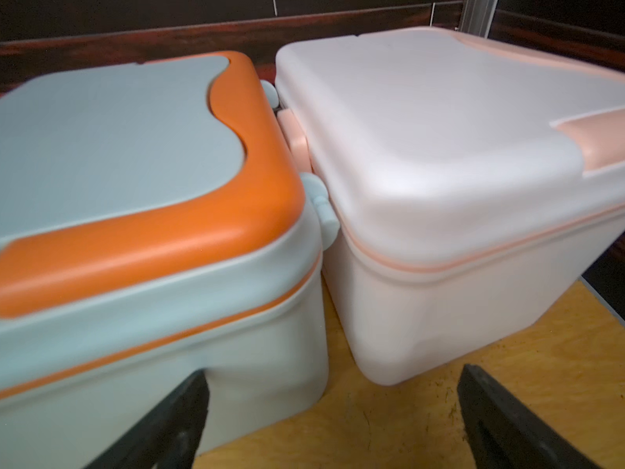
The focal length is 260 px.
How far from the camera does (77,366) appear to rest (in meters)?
0.077

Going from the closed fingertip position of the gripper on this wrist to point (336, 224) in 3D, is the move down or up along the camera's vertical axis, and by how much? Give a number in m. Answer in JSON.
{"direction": "up", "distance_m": 0.054}

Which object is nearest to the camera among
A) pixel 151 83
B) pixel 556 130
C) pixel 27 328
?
pixel 27 328

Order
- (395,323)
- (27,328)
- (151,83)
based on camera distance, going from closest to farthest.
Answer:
1. (27,328)
2. (395,323)
3. (151,83)

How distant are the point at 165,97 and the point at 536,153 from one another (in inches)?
6.54

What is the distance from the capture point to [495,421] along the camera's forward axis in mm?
74

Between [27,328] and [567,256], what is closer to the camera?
[27,328]

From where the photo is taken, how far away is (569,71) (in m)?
0.127

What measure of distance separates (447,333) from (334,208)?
0.303ft

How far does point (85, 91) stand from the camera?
159 mm

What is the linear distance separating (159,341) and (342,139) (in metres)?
0.088

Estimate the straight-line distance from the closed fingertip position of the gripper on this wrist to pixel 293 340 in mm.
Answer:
21

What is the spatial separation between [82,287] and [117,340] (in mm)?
17

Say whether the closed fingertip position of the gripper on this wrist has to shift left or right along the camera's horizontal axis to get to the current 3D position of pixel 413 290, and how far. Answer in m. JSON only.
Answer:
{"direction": "right", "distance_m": 0.033}

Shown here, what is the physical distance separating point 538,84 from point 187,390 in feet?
0.628

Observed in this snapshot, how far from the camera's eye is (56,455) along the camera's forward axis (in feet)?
0.362

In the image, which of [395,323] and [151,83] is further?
[151,83]

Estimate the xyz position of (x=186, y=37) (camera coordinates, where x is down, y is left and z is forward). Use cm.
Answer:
(-25.1, 17.1, 37.0)

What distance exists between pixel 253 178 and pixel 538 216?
0.101 metres

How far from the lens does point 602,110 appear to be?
0.314 feet

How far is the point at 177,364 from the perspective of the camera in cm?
9.2

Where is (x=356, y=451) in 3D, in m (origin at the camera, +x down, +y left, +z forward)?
(0.119, -0.026, 0.153)

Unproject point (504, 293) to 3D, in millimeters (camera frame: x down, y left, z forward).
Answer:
(28, -97, 126)

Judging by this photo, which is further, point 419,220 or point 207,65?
point 207,65

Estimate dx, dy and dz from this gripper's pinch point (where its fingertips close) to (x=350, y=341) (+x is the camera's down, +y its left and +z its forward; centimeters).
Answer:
(1.5, -1.8, 7.5)

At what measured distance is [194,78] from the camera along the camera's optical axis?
16.3 cm

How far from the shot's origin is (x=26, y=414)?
8.7cm
